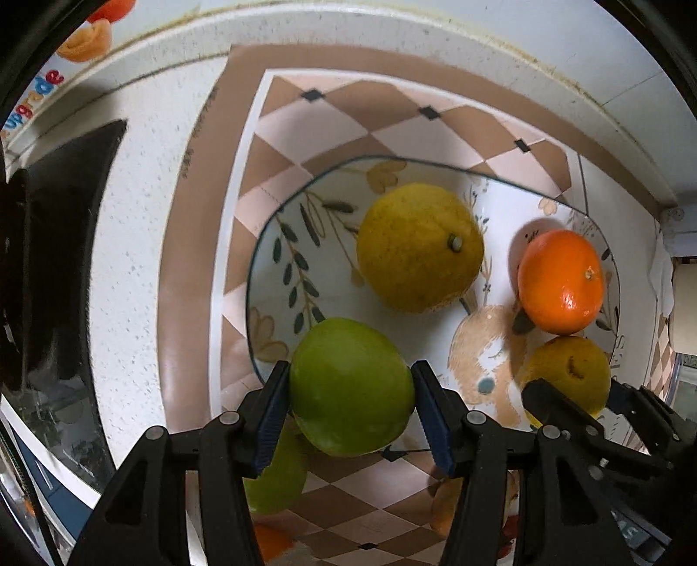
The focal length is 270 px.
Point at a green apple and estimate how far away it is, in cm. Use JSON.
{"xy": [352, 385], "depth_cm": 9.4}
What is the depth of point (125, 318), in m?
0.14
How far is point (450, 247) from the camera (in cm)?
9.0
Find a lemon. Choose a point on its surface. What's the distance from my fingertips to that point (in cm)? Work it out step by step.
Where the fingertips would meet: pixel (349, 364), depth: about 13.1 cm
Lemon: pixel (419, 246), depth: about 9.3 cm
Forward = object depth - fingertip depth = 9.3 - 13.1 = -3.8 cm
Right of the fingertips: about 2.5 cm
Down from the fingertips: about -5.2 cm
Distance = sqrt(forward^2 + right^2 + down^2) = sqrt((-3.8)^2 + 2.5^2 + (-5.2)^2) = 6.9 cm
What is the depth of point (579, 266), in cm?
10.5
